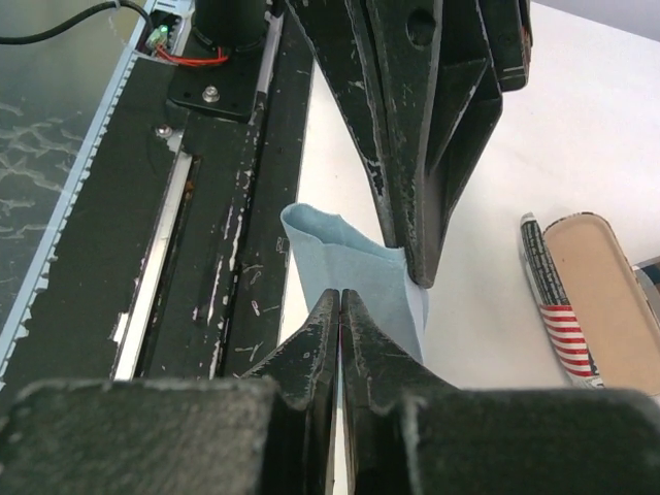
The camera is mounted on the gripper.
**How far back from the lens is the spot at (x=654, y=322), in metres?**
0.334 m

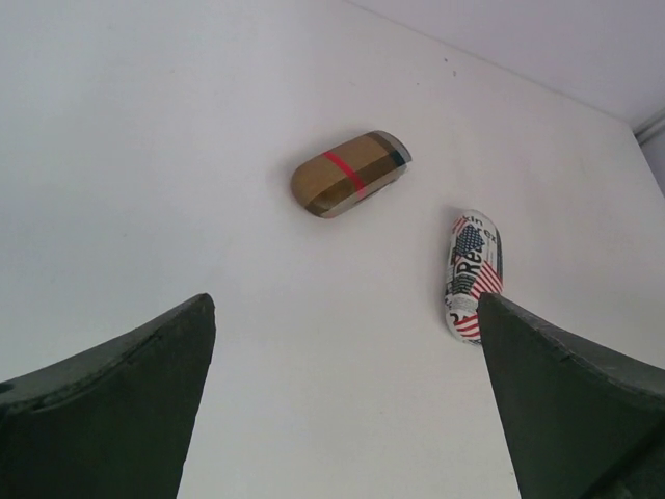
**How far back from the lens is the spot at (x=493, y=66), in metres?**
0.752 m

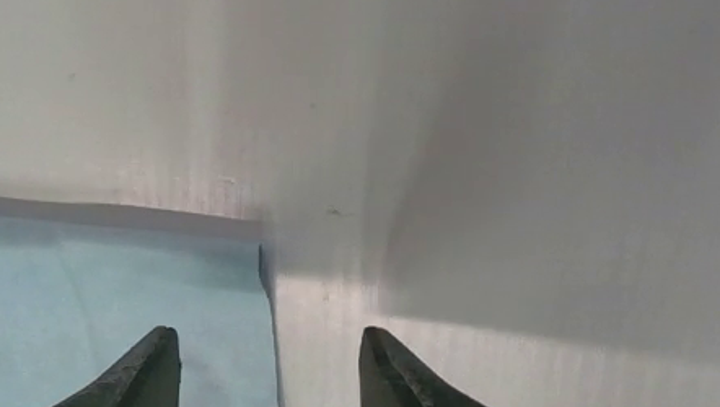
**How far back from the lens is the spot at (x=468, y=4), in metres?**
0.134 m

